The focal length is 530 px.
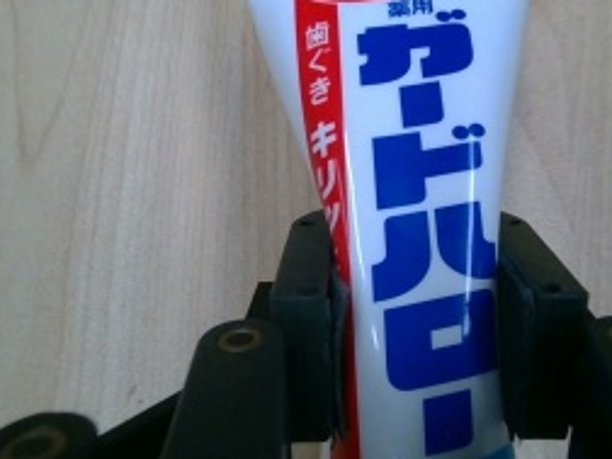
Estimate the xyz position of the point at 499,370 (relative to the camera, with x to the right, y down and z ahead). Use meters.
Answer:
(0.031, 0.022, 0.081)

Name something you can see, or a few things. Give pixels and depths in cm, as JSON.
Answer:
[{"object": "white toothpaste tube", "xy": [414, 202], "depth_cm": 8.0}]

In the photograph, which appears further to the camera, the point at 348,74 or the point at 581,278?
the point at 581,278

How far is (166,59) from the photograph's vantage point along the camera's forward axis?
136mm

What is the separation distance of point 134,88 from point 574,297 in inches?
4.40

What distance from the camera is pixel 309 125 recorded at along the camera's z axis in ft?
0.271

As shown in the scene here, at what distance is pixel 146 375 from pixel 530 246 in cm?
9.0

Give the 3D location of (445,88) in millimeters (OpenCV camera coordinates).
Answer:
(21, -21, 78)

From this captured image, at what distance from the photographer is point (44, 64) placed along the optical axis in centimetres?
13.6

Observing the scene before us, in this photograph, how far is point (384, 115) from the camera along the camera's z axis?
3.11 inches

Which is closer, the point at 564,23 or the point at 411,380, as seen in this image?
the point at 411,380

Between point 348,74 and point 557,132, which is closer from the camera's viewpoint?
point 348,74

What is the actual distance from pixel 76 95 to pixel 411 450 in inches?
4.41

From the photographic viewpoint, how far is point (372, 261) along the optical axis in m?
0.081

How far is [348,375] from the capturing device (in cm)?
8.2

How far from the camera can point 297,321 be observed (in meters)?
0.073

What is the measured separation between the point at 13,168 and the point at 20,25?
0.037 m

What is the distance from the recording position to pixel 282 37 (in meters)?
0.082
